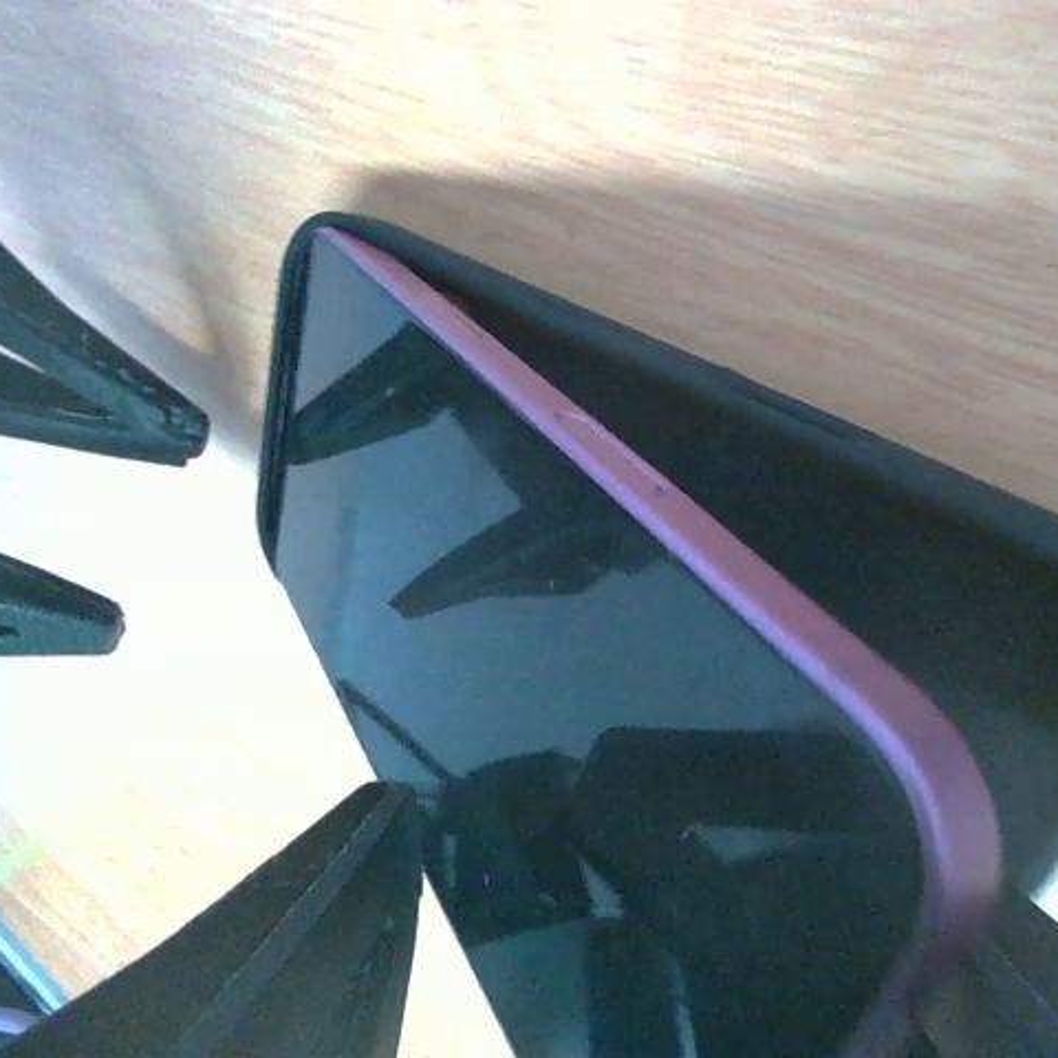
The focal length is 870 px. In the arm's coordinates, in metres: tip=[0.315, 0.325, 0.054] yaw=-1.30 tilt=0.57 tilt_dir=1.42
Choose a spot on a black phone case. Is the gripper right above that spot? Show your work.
Black phone case: at (1023, 618)
Spot straight below the gripper: (623, 829)
Gap right in the picture ≈ 0.035 m
Gap up in the picture ≈ 0.021 m
Picture right, in the arm's axes = (cos(yaw), sin(yaw)) = (cos(-1.30), sin(-1.30)) = (0.267, -0.964)
Picture up, in the arm's axes = (-sin(yaw), cos(yaw)) = (0.964, 0.267)
Move = gap right * picture right + gap up * picture up = 0.035 * (0.267, -0.964) + 0.021 * (0.964, 0.267) = (0.030, -0.028) m
New position = tip + move = (0.315, 0.325) + (0.030, -0.028) = (0.345, 0.297) m
Length of the move = sqrt(0.030^2 + (-0.028)^2) = 0.041 m
Lined up (within 0.02 m)? 0.041 >= 0.02, so no
